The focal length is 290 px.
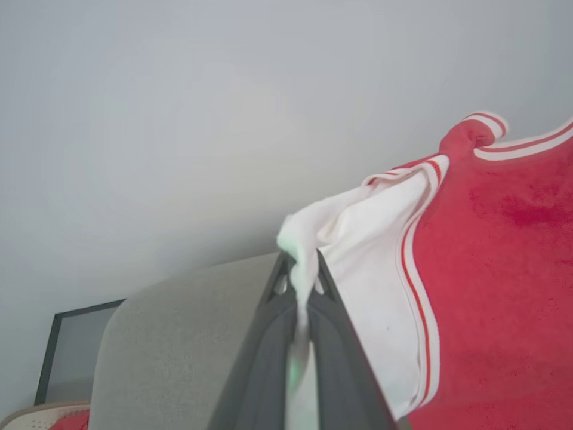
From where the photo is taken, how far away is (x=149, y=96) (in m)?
0.390

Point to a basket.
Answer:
[35, 411]

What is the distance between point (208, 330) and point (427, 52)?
1.496 ft

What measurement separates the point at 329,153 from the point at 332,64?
0.153m

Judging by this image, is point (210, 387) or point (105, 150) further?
point (105, 150)

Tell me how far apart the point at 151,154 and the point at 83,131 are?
3.71 inches

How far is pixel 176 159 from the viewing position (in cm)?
48.3

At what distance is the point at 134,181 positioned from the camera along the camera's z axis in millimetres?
503

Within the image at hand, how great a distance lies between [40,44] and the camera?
331 millimetres

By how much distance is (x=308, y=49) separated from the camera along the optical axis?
34.3 centimetres

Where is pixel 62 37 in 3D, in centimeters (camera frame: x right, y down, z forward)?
(-25.2, -19.9, 32.6)

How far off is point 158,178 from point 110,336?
249 mm

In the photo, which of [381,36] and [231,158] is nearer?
[381,36]

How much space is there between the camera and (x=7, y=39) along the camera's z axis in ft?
1.064

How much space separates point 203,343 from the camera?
38.7 centimetres

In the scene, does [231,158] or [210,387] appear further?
[231,158]

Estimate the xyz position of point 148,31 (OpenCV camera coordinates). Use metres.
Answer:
(-0.154, -0.204, 0.323)

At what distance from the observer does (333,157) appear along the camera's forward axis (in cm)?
49.5
